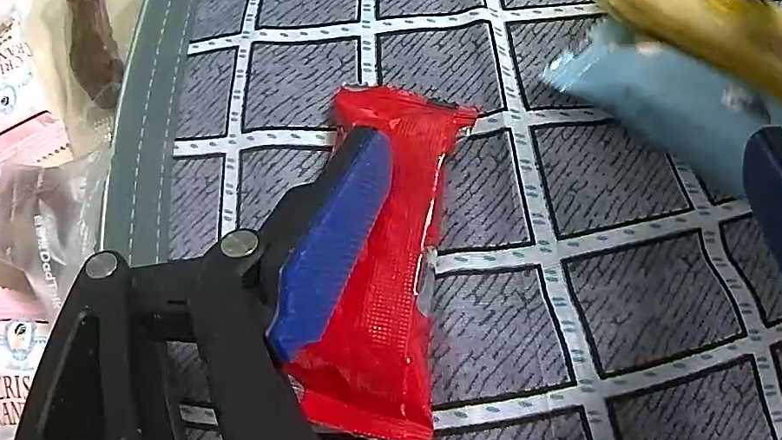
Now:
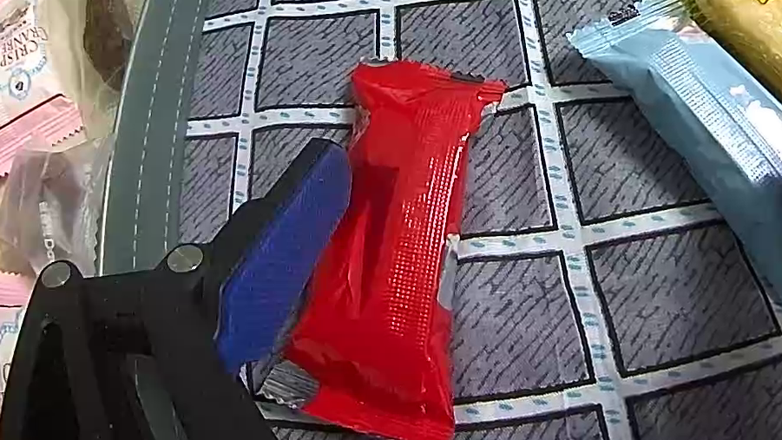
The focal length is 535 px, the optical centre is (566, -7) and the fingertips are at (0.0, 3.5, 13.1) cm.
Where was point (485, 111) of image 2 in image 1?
[461, 134]
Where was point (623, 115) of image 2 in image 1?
[594, 138]
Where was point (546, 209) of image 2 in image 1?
[524, 226]
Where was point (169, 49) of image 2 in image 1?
[159, 69]
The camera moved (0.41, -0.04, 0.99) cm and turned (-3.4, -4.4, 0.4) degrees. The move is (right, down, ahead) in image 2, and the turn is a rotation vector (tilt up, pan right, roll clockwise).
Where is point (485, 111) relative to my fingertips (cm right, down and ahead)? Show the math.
Match in image 1: (461, 134)
Lens distortion: too large to triangulate
Depth ≈ 12.5 cm
Right of the camera = (x - centre x) * depth / focal length = (485 - 566) * 12.5 / 535 = -1.9 cm
Down from the camera = (y - centre y) * depth / focal length = (111 - (-7)) * 12.5 / 535 = 2.8 cm
From the fingertips = (right, down, depth) - fingertips = (-1.9, 2.8, 12.5) - (0.0, 3.5, 13.1) = (-1.9, -0.7, -0.6) cm
Between the fingers? yes
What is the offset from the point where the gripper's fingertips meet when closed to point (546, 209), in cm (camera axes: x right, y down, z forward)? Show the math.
Match in image 1: (524, 226)
Lens distortion: too large to triangulate
Depth ≈ 11.8 cm
Right of the camera ≈ -0.5 cm
Down from the camera ≈ 5.1 cm
From the fingertips = (right, down, depth) - fingertips = (-0.5, 5.1, 11.8) - (0.0, 3.5, 13.1) = (-0.5, 1.6, -1.3) cm
Between the fingers? maybe
